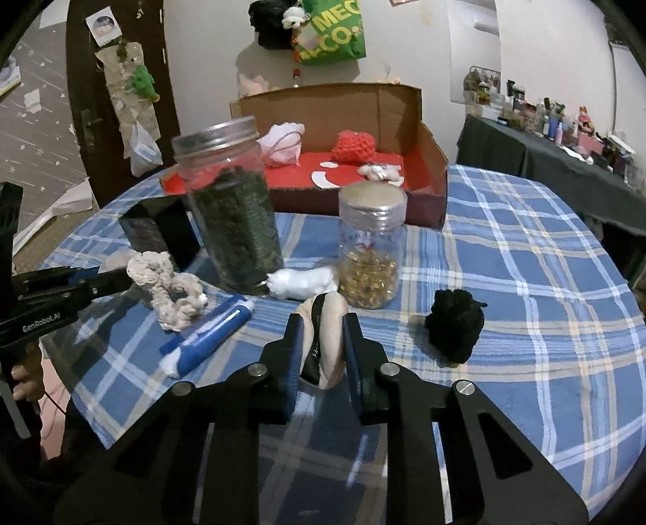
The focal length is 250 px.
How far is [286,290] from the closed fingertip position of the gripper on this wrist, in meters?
0.050

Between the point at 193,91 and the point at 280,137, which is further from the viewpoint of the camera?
the point at 193,91

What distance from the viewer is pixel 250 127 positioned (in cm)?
12.8

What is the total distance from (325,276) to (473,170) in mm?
394

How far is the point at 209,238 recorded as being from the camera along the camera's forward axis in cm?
15.7

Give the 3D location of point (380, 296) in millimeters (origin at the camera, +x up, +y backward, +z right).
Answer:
(-26, -165, 40)

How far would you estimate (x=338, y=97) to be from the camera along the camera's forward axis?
39.1 centimetres

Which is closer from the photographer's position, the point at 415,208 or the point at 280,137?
the point at 415,208

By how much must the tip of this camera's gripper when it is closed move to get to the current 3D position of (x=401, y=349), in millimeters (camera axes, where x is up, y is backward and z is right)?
(-21, -13, 49)

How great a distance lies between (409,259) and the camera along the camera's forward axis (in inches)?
7.99

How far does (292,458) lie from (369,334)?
0.090 meters

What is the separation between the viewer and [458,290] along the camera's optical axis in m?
0.130

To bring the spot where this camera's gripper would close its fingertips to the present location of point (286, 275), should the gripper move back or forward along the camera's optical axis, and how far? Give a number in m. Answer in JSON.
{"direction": "forward", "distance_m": 0.045}

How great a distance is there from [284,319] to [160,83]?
1867 millimetres

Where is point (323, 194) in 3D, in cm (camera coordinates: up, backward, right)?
(6.1, -23.6, 0.2)

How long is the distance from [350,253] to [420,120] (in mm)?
345

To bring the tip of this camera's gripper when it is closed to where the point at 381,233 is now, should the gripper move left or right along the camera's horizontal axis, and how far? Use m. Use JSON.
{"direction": "right", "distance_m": 0.033}

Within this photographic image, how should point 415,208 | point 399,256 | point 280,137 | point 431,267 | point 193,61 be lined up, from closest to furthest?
point 399,256
point 431,267
point 415,208
point 280,137
point 193,61

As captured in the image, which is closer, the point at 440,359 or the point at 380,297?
the point at 440,359

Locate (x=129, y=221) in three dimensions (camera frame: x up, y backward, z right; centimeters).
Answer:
(3.6, -18.9, -18.6)

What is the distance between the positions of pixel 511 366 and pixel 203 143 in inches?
9.01

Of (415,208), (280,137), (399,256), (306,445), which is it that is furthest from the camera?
(280,137)

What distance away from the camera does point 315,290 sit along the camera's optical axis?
16.3cm

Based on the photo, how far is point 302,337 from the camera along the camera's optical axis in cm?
10.4

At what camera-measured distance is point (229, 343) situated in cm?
15.6

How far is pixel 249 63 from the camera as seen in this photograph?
42.31 inches

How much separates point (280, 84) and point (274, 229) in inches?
53.66
